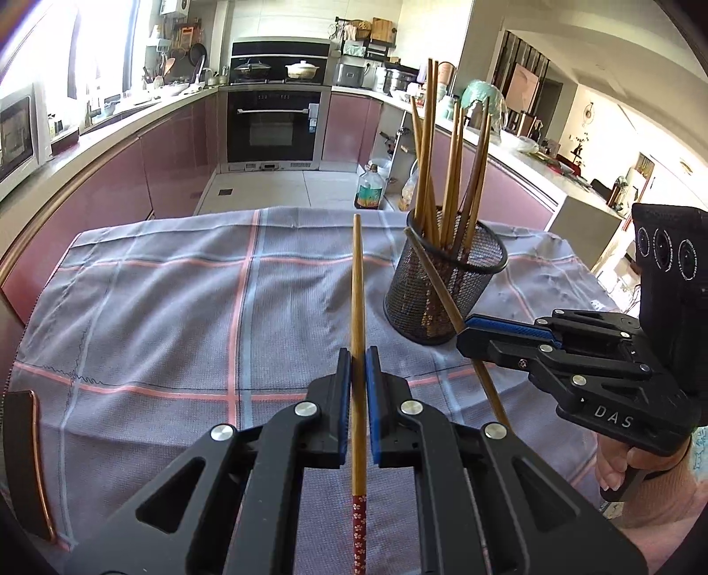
<question>How far is the spot at 432,172 from me, looking through this camera?
A: 1.2m
B: 0.7m</question>
<answer>A: 1.2m</answer>
<question>For this image, determine the depth of the spot at 503,80.
A: 1.3m
B: 0.7m
C: 0.4m
D: 2.3m</question>
<answer>D: 2.3m</answer>
<question>Depth to the spot at 165,169, please.
A: 0.6m
B: 0.4m
C: 0.9m</question>
<answer>C: 0.9m</answer>
<question>Calculate the distance from the spot at 527,98 to the spot at 267,217.
A: 2.0m
B: 4.1m</question>
<answer>B: 4.1m</answer>
<question>I wonder if the spot at 527,98 is further away from the camera than the spot at 553,342.
A: Yes
B: No</question>
<answer>A: Yes</answer>
<question>The spot at 348,159 is how far from the camera?
A: 2.3m
B: 0.2m
C: 1.1m
D: 0.5m</question>
<answer>A: 2.3m</answer>
<question>How far apart are the spot at 503,80 and the spot at 553,342 in real space, point to point?
A: 2.5m
B: 5.9m
C: 3.9m</question>
<answer>C: 3.9m</answer>
